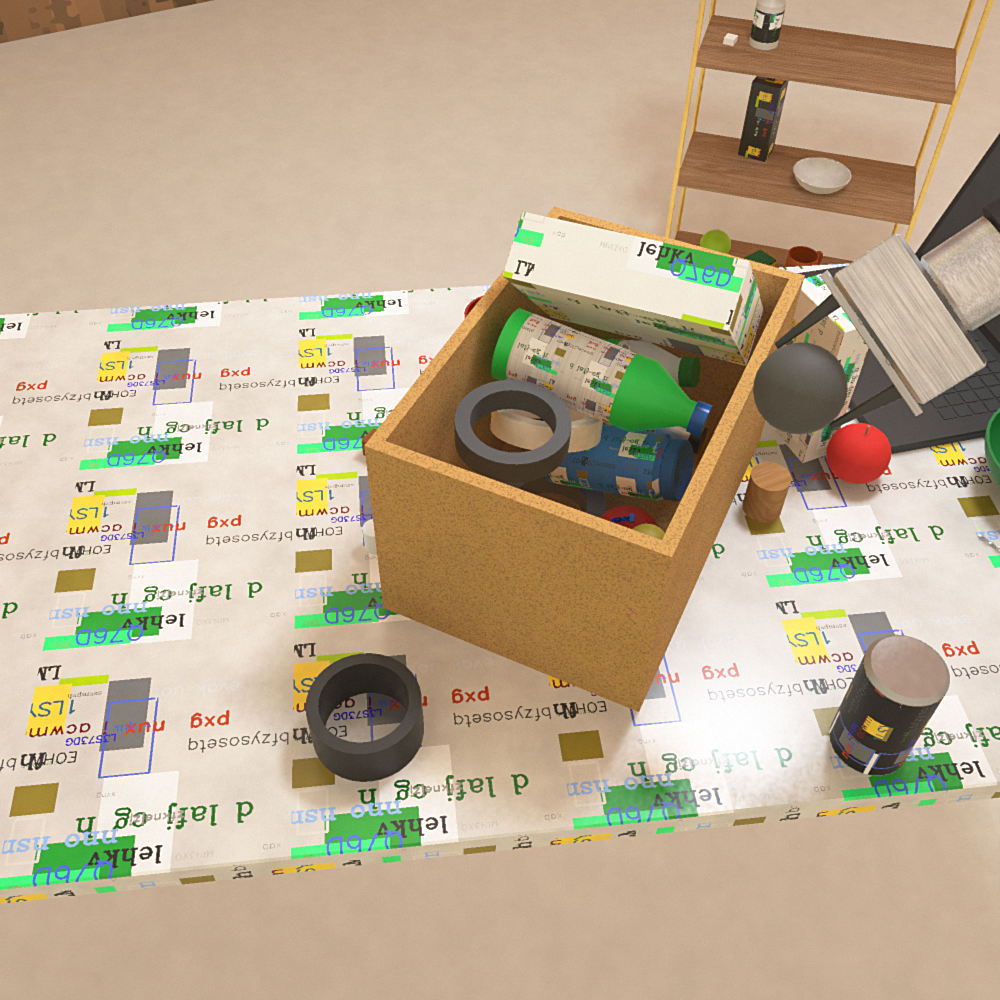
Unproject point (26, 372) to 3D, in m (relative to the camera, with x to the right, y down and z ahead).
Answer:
(-0.548, -0.148, 1.235)

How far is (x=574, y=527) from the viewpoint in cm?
80.9

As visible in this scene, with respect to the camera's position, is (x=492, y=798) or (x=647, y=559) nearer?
(x=647, y=559)

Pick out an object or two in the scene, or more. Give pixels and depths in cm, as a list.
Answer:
- ball (800, 388): 74.9 cm

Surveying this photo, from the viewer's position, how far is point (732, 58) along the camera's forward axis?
2.319 metres

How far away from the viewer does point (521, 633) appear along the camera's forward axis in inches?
37.14

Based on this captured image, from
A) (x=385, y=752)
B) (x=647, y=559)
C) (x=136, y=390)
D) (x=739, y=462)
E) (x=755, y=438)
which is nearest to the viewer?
(x=647, y=559)

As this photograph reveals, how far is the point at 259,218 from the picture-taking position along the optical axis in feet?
9.572

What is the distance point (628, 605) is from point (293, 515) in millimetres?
406

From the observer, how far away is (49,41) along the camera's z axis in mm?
3593

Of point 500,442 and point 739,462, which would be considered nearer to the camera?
point 739,462

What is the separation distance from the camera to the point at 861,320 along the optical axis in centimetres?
74.6

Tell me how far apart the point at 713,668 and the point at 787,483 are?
21.4 cm

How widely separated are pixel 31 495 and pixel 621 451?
0.611 metres

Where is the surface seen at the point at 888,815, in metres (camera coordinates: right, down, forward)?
(0.649, 0.527, 1.784)

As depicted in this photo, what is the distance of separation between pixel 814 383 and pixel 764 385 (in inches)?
1.40

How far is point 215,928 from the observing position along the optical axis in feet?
5.403

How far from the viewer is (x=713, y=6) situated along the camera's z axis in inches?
96.11
